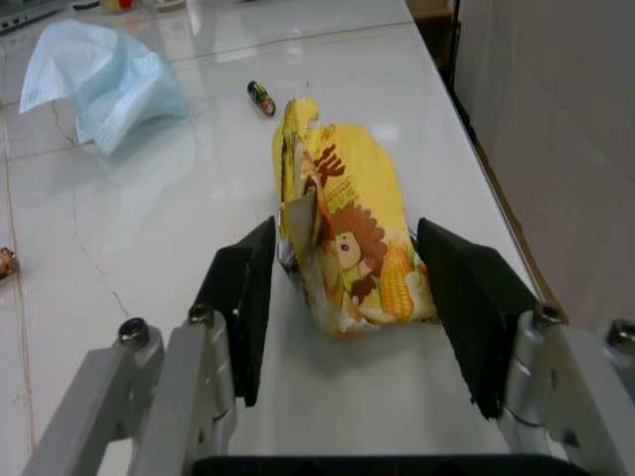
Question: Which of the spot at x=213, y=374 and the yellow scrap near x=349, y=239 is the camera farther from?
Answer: yellow scrap near x=349, y=239

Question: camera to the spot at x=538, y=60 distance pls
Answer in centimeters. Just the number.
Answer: 103.3

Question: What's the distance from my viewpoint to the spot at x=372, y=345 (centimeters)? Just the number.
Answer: 11.3

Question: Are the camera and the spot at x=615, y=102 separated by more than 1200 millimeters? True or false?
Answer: False

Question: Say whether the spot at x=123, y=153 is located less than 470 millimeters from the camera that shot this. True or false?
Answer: True

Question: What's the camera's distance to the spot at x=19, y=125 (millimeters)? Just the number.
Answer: 285

